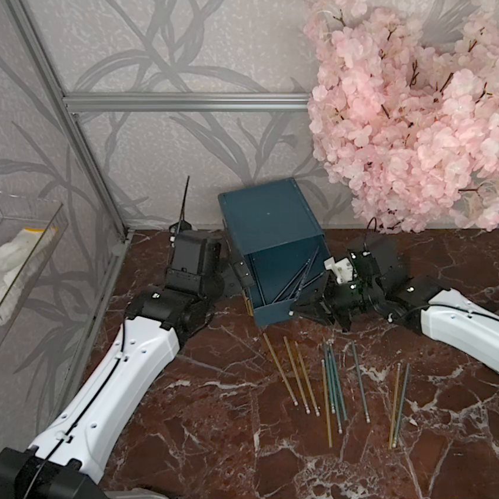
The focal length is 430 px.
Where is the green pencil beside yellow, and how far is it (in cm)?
(396, 436), 86.0 cm
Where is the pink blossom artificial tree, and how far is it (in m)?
(417, 138), 0.635 m
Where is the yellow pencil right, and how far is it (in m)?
(399, 366), 0.960 m
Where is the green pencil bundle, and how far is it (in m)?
(334, 378), 0.937 m
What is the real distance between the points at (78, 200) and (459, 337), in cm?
94.3
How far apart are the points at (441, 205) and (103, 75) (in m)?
0.76
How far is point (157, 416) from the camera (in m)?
0.90
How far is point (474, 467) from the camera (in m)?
0.83
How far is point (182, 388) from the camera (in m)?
0.93
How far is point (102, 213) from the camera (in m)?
1.17
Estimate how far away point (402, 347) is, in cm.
99.0
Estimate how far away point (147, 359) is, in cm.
49.7
